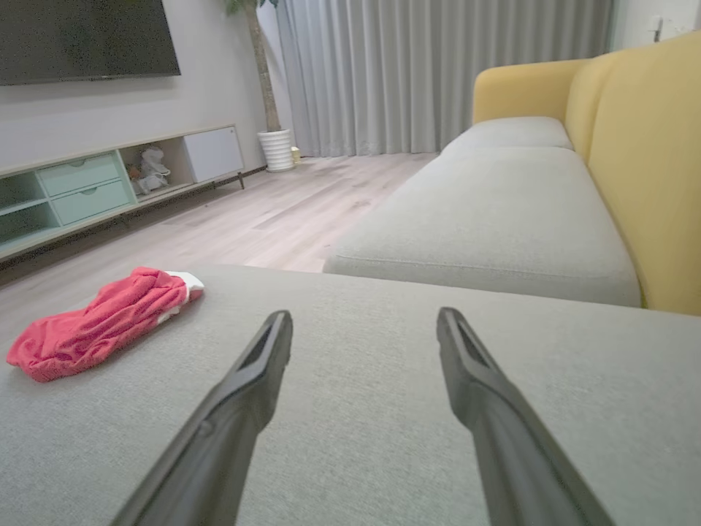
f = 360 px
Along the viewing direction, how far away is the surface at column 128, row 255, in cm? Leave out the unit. 191.6
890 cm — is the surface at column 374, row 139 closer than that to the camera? yes
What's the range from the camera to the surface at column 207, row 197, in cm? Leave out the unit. 296.6
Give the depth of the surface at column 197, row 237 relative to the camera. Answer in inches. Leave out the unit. 81.2
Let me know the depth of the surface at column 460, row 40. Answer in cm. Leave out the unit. 332.9
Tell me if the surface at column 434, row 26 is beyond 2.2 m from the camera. yes
